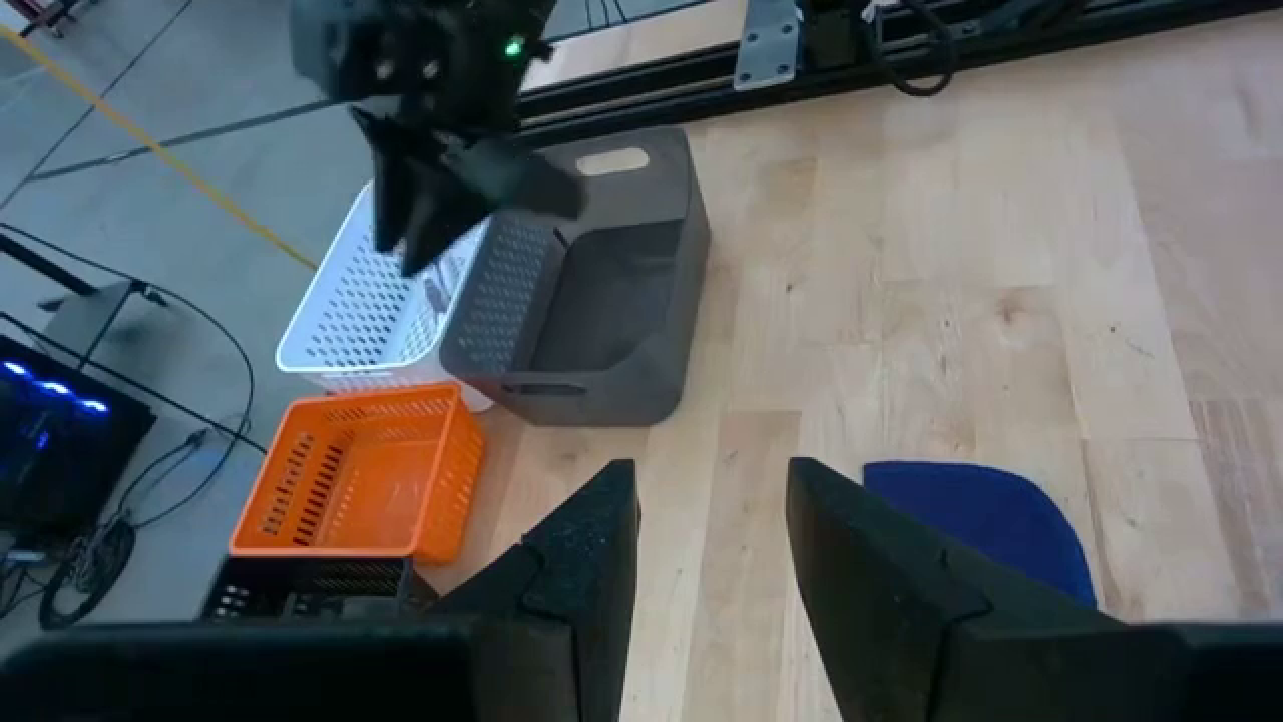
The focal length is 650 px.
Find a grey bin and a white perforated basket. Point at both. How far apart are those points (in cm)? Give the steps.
Grey bin: at (572, 323), depth: about 48.1 cm
White perforated basket: at (357, 343), depth: about 51.1 cm
Gap in the image plane: about 17.4 cm
Depth gap = 51.1 - 48.1 = 3.0 cm
Straight-line distance = sqrt(gap in the image plane^2 + depth gap^2) = sqrt(17.4^2 + 3.0^2) = 17.7 cm
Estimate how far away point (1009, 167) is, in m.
0.41
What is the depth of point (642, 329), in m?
0.45
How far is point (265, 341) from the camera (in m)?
2.12
